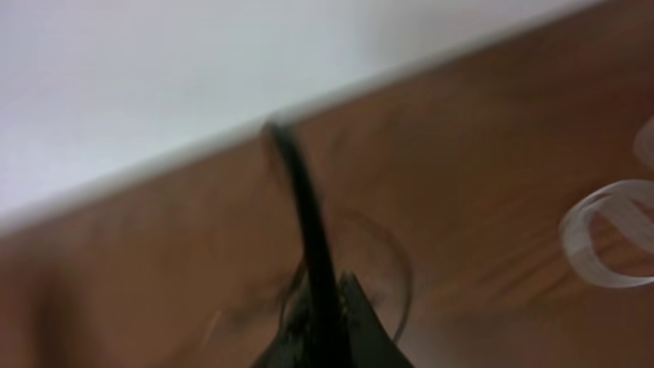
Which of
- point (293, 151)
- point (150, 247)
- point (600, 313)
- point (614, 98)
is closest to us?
point (600, 313)

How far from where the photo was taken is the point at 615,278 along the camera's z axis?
0.355 m

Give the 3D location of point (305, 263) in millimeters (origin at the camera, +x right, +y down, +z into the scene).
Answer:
(-28, 119, 490)

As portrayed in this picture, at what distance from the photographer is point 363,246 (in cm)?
46.2

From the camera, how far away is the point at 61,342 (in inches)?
24.33

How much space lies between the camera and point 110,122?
0.515 meters

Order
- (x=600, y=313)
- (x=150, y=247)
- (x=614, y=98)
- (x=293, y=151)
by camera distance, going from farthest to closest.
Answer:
(x=150, y=247) → (x=293, y=151) → (x=614, y=98) → (x=600, y=313)

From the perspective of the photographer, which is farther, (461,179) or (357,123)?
(357,123)

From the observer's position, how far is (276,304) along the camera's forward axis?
48.7 centimetres

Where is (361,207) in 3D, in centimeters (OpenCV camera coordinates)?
(5.4, 3.5, 47.8)

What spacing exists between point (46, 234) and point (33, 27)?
1.792 feet

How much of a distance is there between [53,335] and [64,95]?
481 mm

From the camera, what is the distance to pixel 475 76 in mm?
467

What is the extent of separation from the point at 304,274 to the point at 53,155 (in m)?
0.489

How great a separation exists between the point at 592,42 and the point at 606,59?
0.030 metres

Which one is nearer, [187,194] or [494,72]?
[494,72]

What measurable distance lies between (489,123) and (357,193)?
0.204m

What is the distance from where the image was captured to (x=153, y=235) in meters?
0.604

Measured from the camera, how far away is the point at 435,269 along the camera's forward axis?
422 mm

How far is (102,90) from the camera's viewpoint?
0.449 m

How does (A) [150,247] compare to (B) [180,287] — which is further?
(A) [150,247]

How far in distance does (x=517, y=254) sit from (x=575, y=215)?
3.11 inches

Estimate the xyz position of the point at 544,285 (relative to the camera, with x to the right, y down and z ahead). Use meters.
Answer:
(0.252, 0.118, 0.376)
